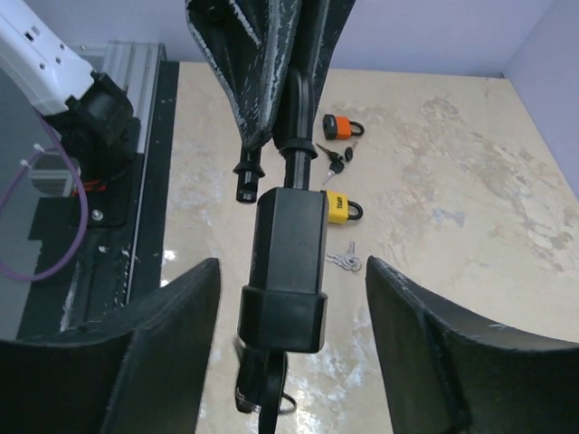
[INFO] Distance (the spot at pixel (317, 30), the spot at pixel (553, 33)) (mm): 786
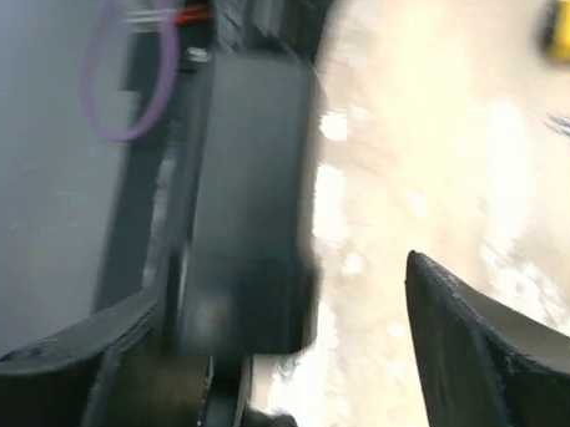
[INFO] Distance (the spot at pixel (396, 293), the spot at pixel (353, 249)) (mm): 48
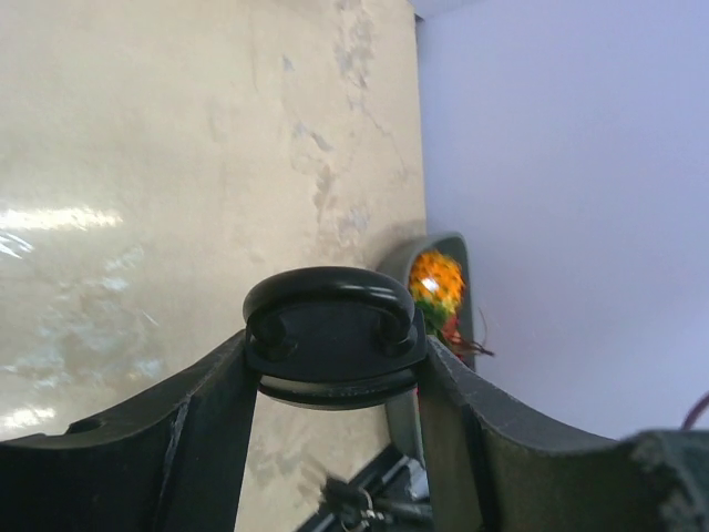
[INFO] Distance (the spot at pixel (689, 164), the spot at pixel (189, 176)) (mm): 664
